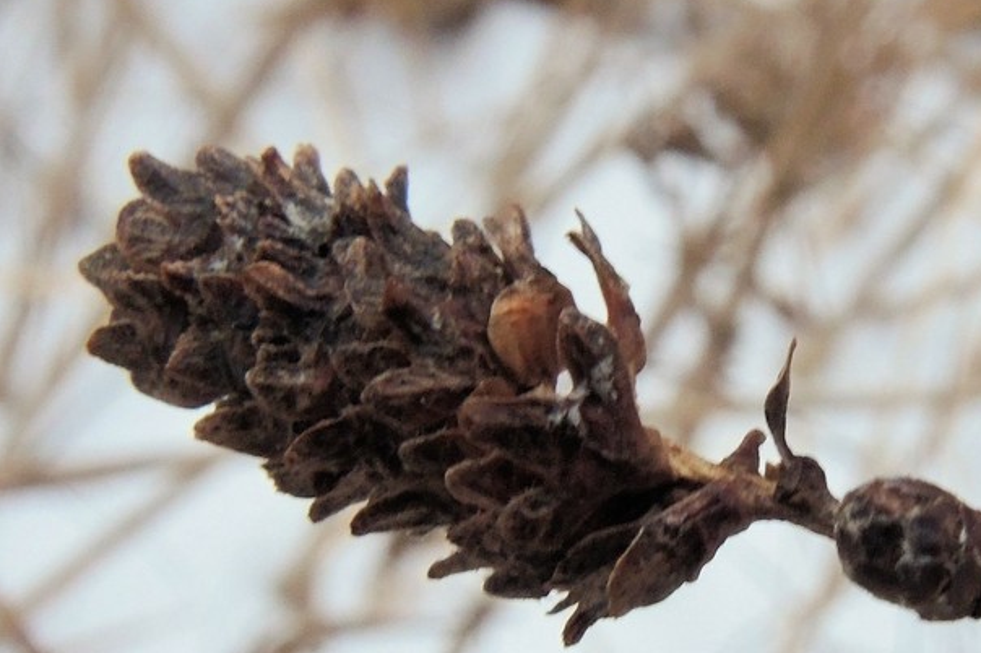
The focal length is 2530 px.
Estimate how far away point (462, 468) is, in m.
0.081
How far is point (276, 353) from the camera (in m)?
0.082
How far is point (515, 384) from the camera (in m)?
0.083
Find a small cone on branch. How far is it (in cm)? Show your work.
Location: (419, 379)
Edges: (117, 223), (819, 523)
Size in the image = √((819 − 117)² + (523 − 223)²) = 763 px
Physical size ≈ 2.5 cm
Distance = focal length × physical size ÷ size in the image = 2530 × 2.5 ÷ 763 = 8.3 cm
